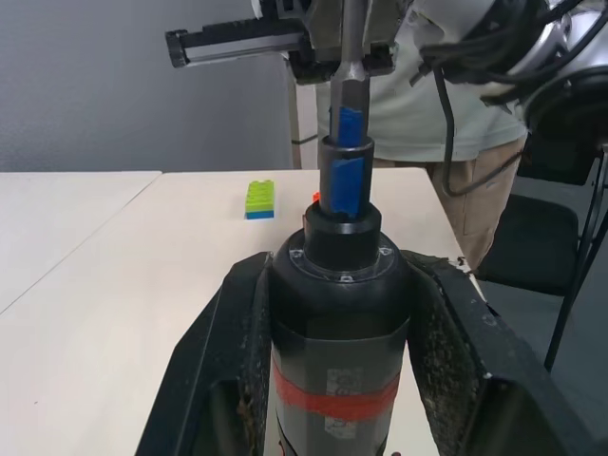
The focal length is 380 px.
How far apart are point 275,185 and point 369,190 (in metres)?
0.466

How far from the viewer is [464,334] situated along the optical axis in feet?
0.200

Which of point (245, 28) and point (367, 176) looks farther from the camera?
point (245, 28)

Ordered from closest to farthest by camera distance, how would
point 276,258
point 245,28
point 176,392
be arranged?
point 176,392, point 276,258, point 245,28

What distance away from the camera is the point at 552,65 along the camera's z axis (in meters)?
0.219

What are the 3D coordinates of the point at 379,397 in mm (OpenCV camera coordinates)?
(17, 39, 86)

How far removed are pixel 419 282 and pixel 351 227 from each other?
0.019 metres

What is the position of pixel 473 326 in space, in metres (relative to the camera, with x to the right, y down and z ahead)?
(0.028, 0.016, 0.062)

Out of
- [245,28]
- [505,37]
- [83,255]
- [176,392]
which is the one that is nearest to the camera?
[176,392]

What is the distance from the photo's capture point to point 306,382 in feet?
0.273

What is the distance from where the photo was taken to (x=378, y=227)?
77 mm

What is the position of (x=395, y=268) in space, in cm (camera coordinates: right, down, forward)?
(1.9, 0.8, 7.8)

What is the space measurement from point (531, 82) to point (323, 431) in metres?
0.234

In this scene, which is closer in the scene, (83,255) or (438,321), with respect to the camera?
(438,321)

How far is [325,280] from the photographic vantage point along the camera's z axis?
75 mm

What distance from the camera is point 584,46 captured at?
0.701 ft

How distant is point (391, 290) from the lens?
75 mm

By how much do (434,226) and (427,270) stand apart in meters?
0.354

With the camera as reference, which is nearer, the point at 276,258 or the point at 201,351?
the point at 201,351

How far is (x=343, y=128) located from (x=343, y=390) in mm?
55

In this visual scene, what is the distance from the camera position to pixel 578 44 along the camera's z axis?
8.40 inches

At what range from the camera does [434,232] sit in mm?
402

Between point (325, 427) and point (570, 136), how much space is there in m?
0.255
